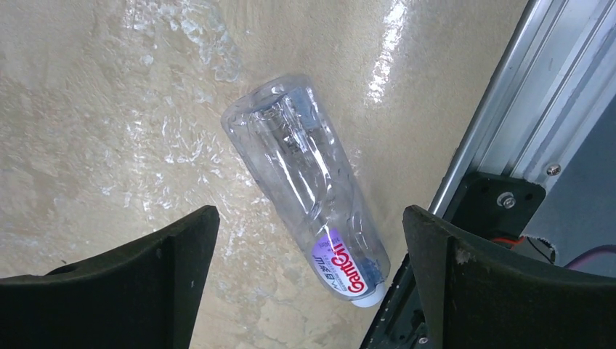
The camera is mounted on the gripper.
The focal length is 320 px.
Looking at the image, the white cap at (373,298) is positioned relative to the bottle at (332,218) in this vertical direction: down.
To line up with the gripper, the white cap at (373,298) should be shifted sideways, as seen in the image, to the left.
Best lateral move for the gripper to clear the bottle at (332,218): left.
